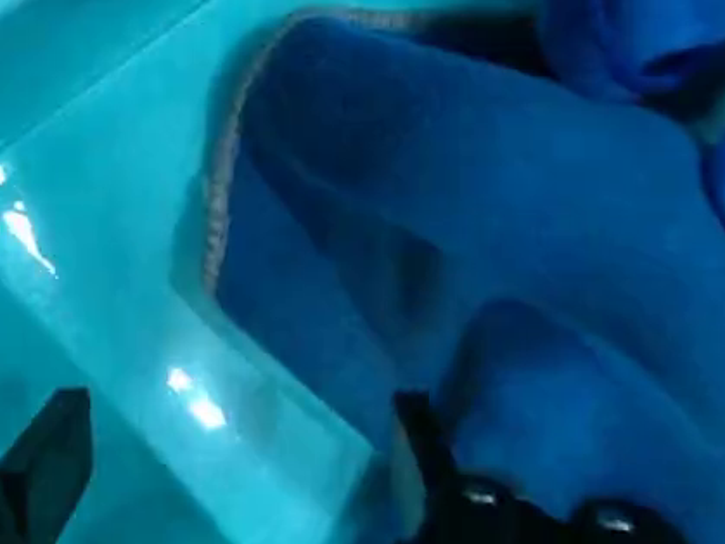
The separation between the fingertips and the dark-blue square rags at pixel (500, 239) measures 7.0 cm.
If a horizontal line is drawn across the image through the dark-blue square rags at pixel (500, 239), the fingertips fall below it.
